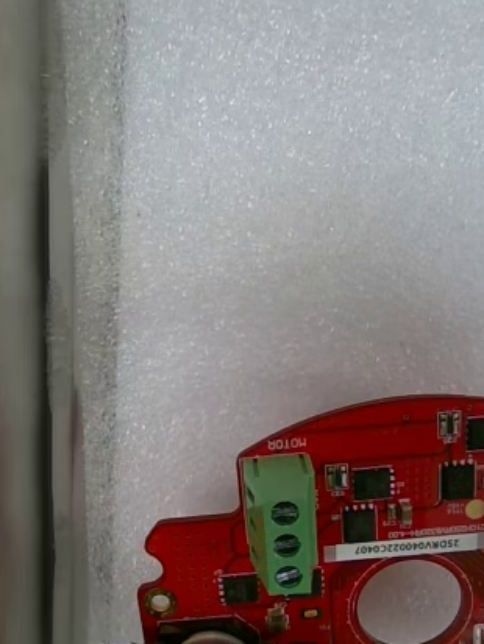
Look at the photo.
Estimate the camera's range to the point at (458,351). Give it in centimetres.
12.0 centimetres

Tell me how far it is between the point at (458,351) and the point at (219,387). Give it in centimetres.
4.6 centimetres

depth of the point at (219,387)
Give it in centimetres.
11.7 centimetres

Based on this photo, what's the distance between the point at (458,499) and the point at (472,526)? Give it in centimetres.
0.6 centimetres

